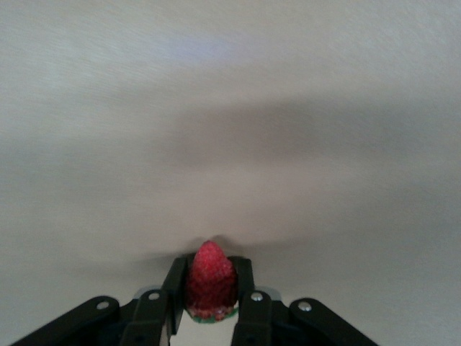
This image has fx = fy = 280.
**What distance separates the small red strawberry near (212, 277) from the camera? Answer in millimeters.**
134

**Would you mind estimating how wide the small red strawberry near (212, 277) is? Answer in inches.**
1.0

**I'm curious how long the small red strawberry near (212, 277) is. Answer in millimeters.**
38

